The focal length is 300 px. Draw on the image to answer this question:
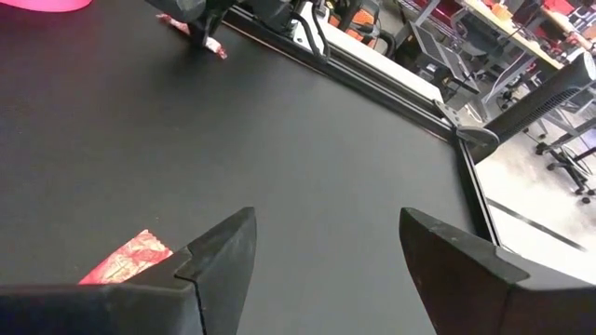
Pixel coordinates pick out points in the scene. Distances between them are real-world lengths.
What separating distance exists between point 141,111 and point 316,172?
184mm

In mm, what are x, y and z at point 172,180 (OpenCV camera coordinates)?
(-108, 10, 253)

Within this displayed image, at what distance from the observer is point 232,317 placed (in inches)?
3.23

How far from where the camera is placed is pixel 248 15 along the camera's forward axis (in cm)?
43.2

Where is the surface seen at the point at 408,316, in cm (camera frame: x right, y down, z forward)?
(10.1, 14.1, 28.4)

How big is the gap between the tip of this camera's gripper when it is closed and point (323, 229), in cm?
19.3

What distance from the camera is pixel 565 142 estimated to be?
3362 mm

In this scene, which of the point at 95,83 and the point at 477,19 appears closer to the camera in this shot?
the point at 95,83

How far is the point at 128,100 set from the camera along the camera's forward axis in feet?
0.909

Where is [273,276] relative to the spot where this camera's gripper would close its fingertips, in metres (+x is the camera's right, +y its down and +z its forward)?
(-0.033, 0.070, 0.137)

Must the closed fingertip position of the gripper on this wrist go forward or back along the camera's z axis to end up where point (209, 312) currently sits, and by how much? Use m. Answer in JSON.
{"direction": "back", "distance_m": 0.043}

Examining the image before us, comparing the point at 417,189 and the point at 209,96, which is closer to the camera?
the point at 209,96

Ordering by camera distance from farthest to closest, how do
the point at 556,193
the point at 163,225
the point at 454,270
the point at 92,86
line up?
the point at 556,193
the point at 92,86
the point at 163,225
the point at 454,270

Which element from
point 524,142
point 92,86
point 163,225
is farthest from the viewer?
point 524,142

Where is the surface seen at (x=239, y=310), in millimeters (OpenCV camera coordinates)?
(-18, 42, 89)

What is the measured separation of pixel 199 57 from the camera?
0.357m

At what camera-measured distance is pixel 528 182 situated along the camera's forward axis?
2.764 meters

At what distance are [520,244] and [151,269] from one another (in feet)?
8.528

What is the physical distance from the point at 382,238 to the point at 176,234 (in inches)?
8.22

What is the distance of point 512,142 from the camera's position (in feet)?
10.417

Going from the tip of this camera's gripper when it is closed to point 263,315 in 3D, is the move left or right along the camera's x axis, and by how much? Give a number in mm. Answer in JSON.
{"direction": "left", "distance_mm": 39}

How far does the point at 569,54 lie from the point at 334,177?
3.685 meters

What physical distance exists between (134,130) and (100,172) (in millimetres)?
50

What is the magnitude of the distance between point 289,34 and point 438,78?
1.750 meters

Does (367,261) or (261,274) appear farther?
(367,261)

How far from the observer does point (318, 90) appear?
1.422 ft

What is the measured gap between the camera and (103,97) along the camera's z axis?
0.877 ft
